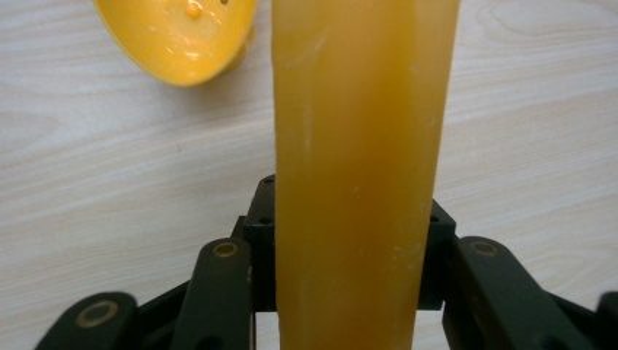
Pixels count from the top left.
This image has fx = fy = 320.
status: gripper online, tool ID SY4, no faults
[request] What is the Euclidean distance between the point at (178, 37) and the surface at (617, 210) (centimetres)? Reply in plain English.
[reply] approx 33.9 cm
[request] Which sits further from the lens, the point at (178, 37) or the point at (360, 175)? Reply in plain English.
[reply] The point at (178, 37).
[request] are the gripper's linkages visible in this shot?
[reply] Yes, on both sides
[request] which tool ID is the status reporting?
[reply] SY4
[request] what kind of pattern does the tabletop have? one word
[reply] Woodgrain
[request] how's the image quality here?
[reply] The image is a bit soft and grainy, but the main objects are still easy to make out.
